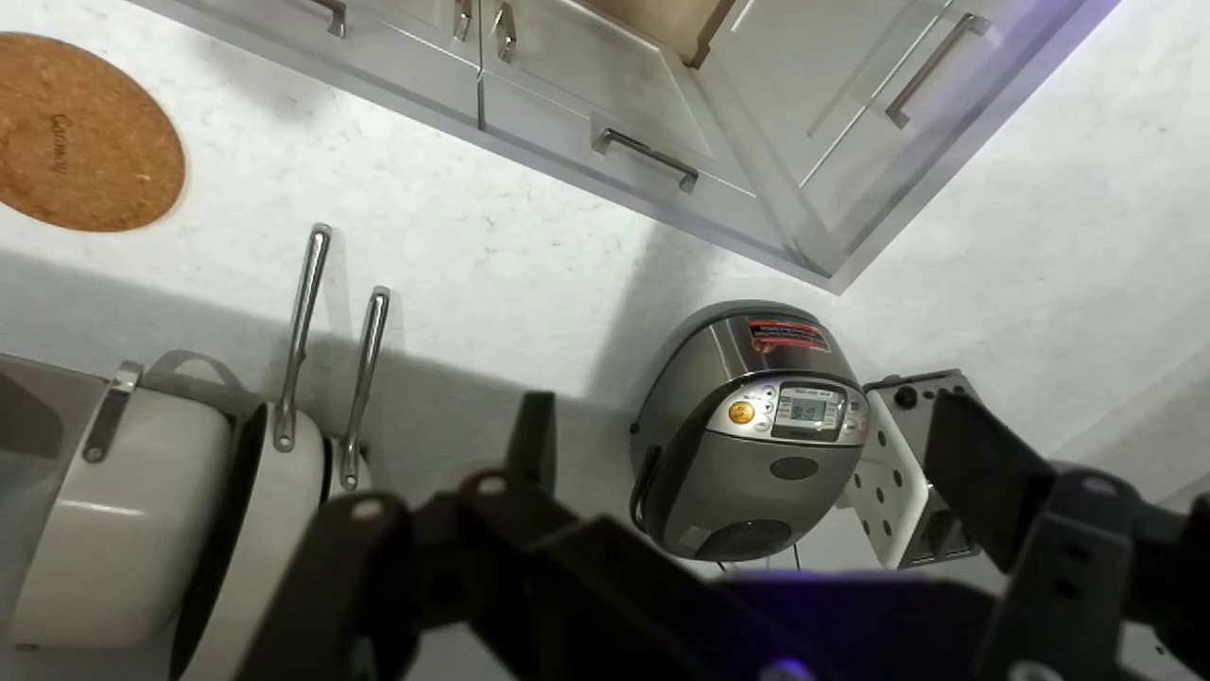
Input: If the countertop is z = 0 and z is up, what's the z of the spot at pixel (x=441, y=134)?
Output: 0 mm
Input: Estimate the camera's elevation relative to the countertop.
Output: 617 mm
